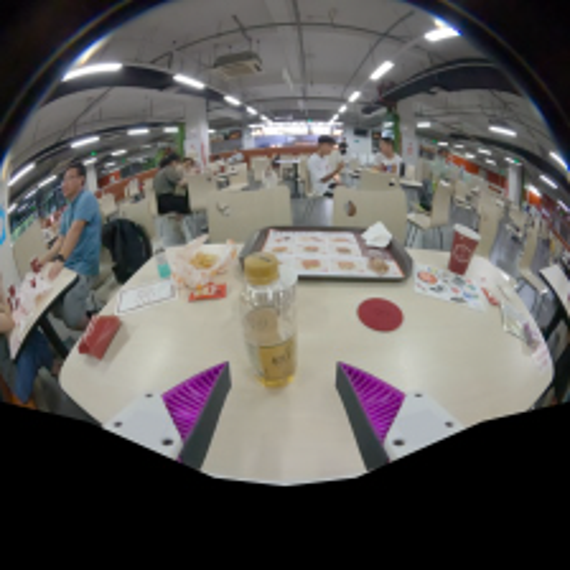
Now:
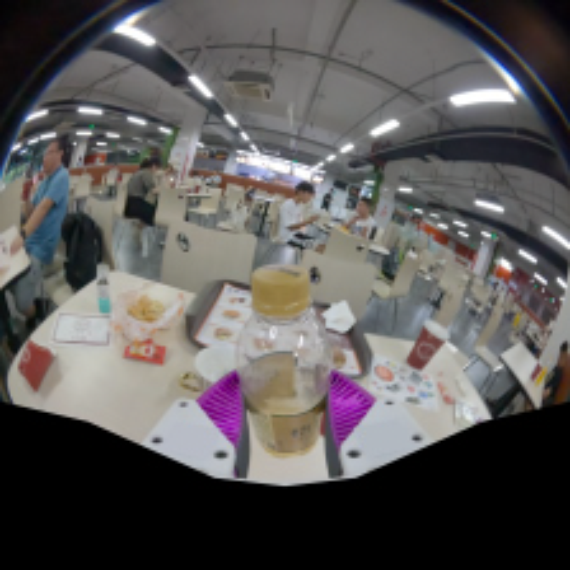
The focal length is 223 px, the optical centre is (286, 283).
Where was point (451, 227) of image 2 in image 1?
[478, 156]
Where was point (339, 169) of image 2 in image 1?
[355, 117]
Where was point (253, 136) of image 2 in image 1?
[260, 108]
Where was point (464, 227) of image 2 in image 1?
[489, 155]
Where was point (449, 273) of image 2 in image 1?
[484, 200]
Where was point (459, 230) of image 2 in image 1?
[485, 158]
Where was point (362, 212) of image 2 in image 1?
[387, 152]
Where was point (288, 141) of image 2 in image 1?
[296, 103]
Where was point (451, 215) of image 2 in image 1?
[474, 143]
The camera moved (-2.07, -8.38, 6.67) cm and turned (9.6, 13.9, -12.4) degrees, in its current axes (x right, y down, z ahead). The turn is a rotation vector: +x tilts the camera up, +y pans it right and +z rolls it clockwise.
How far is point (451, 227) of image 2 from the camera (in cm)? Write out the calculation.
Same point in image 1: (478, 156)
Lens distortion: too large to triangulate
Depth ≈ 593.6 cm
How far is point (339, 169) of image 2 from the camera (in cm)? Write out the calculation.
Same point in image 1: (355, 117)
Lens distortion: too large to triangulate
Depth ≈ 663.9 cm
